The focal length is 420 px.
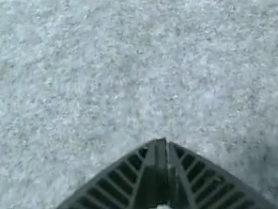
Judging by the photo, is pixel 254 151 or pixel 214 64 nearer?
pixel 254 151

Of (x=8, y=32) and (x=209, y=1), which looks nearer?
(x=209, y=1)

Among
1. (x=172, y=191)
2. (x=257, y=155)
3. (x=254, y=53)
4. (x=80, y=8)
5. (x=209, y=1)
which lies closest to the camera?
(x=172, y=191)

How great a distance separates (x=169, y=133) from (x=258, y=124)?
4.1 centimetres

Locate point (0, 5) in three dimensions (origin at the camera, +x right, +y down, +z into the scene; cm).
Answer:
(-8.5, -6.2, 27.3)

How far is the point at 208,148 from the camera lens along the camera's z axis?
0.188 meters

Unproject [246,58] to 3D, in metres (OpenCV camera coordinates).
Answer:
(0.052, -0.022, 0.202)

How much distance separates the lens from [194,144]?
19.1 centimetres

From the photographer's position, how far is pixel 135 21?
9.17 inches

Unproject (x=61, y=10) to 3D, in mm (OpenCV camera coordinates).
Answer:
(-45, -55, 254)

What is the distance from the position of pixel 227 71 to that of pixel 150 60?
41mm

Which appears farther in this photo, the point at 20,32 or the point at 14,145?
the point at 20,32

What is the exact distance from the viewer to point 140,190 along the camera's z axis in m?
0.112

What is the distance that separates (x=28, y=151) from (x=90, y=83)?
0.045 meters

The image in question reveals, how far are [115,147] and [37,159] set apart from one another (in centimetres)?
4.0

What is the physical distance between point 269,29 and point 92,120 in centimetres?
9.9

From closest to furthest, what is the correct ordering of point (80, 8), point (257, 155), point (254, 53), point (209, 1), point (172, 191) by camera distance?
point (172, 191) → point (257, 155) → point (254, 53) → point (209, 1) → point (80, 8)

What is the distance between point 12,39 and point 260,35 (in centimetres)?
14.2

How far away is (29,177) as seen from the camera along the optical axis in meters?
0.211

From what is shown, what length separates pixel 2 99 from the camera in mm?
237

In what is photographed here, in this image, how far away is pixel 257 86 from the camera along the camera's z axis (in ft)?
0.635

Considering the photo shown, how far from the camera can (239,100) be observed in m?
0.193

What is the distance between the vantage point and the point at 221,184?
0.107 m
